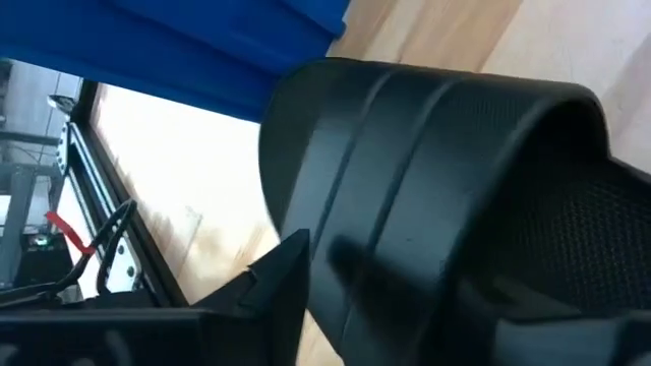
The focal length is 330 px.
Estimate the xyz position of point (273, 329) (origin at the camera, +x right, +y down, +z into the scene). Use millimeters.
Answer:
(-10, 27, 62)

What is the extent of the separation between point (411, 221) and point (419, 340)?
0.03 metres

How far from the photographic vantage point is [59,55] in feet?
0.44

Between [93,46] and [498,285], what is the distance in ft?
0.56

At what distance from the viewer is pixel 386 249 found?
0.09 meters

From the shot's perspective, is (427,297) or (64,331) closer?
(64,331)

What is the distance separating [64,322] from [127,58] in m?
0.15

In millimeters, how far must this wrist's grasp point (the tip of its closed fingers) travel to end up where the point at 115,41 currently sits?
135

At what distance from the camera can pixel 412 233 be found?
8.6cm

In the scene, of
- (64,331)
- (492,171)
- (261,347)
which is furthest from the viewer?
(492,171)

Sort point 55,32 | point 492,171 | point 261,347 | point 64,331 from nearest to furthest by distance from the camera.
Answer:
point 64,331 → point 261,347 → point 492,171 → point 55,32

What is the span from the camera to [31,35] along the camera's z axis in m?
0.12

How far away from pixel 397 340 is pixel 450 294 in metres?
0.02

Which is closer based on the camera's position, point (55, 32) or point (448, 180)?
point (448, 180)

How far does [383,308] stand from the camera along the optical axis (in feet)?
0.30

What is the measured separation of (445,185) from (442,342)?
1.51 inches

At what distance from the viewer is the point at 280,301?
0.218 feet

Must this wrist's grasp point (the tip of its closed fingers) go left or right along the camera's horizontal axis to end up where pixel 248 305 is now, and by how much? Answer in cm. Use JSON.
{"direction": "left", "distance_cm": 2.4}

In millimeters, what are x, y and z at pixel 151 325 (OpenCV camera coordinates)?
(-19, 15, 35)

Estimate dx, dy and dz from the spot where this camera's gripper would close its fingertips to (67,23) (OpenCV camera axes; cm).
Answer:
(-11.3, -8.3, 1.9)

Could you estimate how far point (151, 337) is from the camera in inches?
1.38

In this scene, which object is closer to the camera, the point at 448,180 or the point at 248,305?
the point at 248,305

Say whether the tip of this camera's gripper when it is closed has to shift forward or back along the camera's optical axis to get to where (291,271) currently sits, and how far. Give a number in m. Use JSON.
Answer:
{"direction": "back", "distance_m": 0.034}

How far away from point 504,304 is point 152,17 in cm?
16.6

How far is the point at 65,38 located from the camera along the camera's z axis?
13.1 centimetres

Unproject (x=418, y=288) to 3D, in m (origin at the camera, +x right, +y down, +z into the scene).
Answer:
(0.023, 0.027, 0.085)

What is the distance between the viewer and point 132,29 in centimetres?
14.3
